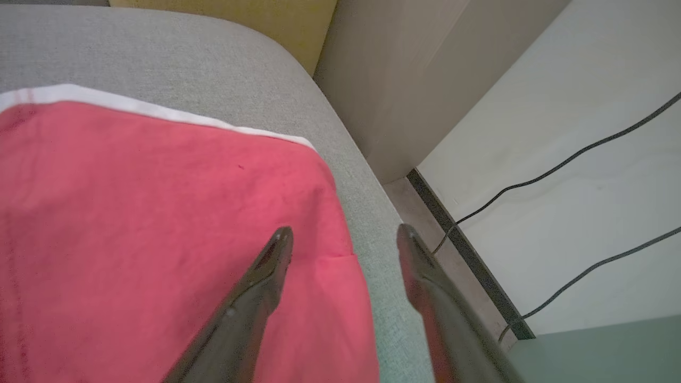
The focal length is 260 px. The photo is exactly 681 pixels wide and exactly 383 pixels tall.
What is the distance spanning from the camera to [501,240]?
25.22 inches

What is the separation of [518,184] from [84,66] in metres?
0.716

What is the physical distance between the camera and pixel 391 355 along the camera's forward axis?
0.516 ft

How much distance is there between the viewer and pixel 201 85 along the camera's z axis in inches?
8.32

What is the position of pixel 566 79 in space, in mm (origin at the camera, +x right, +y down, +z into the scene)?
(411, -245, 461)

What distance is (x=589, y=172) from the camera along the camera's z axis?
477mm

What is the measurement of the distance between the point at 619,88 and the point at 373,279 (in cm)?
55.3

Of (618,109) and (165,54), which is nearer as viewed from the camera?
(165,54)

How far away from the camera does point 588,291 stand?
1.715 feet

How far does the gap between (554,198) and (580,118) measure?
0.158 metres

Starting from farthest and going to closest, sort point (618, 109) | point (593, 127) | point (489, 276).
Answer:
point (489, 276) → point (593, 127) → point (618, 109)

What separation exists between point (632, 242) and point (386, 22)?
0.574m

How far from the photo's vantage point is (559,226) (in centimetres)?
53.7

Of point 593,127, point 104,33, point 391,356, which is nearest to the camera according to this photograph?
point 391,356

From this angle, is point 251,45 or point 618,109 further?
point 618,109

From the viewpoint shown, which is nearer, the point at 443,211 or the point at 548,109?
the point at 548,109

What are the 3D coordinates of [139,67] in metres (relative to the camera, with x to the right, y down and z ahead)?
(-0.153, -0.111, 0.193)

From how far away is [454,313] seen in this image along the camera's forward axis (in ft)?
0.230

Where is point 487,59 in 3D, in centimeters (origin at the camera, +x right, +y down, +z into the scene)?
(25.8, -27.2, 45.5)

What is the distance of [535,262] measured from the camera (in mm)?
593

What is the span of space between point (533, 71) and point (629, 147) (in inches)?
8.42

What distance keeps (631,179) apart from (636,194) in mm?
31

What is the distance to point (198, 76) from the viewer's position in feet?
0.706
